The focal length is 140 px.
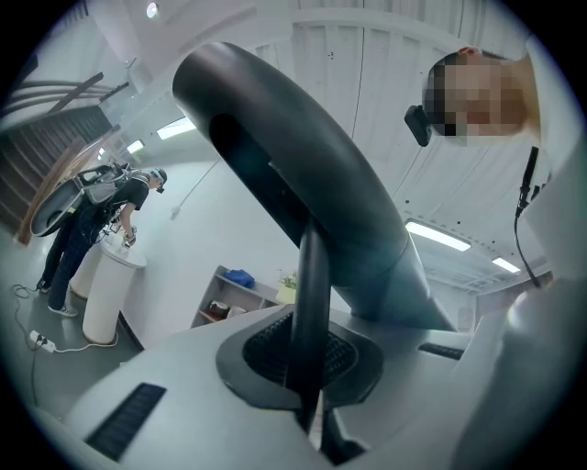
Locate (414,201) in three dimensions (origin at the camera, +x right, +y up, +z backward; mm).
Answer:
(1618, 463, -1483)

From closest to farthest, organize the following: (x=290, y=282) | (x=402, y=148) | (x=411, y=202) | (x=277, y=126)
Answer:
(x=277, y=126), (x=290, y=282), (x=402, y=148), (x=411, y=202)

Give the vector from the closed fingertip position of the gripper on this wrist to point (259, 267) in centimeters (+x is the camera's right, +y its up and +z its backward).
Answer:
(-22.6, -15.0, -75.8)

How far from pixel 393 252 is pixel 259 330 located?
0.106 m

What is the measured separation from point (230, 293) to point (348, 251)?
2.785ft

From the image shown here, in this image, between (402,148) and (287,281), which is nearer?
(287,281)

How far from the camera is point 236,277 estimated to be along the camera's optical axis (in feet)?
2.323

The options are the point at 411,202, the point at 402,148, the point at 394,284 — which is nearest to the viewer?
the point at 394,284

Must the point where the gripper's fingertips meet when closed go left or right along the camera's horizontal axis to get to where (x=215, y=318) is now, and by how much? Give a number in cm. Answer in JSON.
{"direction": "left", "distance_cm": 42.0}

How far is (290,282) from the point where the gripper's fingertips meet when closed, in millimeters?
589

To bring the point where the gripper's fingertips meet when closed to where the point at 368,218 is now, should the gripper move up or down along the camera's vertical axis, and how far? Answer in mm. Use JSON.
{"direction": "up", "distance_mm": 65}

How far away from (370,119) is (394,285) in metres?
1.580

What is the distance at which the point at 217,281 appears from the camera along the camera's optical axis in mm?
717

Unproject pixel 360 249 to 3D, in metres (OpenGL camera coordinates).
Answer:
(0.048, -0.009, -0.092)

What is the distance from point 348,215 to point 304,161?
0.043 metres

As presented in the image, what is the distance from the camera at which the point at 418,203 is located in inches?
57.78

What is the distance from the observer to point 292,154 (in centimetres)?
7.2

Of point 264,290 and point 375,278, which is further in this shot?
point 264,290

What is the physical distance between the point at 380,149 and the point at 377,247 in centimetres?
167.1

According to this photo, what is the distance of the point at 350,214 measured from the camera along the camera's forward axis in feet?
0.275

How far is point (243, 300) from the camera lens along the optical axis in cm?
73.4

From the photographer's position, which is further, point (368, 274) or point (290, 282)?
point (290, 282)

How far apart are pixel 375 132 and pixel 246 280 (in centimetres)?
168.9

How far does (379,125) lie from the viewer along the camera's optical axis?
98.5 cm

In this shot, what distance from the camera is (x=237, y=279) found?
2.303 ft

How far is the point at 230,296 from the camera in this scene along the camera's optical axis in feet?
2.449

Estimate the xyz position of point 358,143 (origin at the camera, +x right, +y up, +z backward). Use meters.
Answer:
(0.696, 0.989, -1.245)
